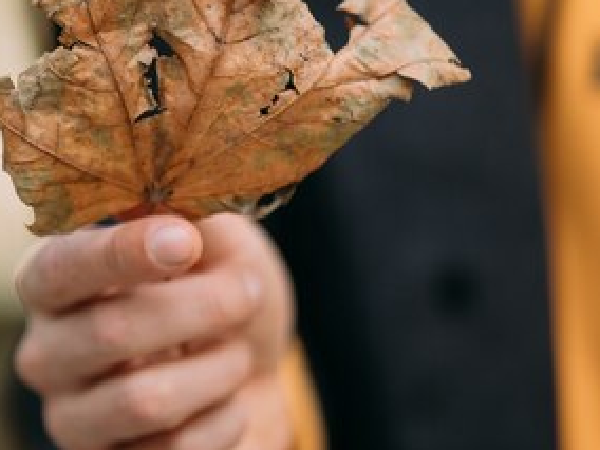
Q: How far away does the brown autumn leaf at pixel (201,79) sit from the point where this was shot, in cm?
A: 65.6
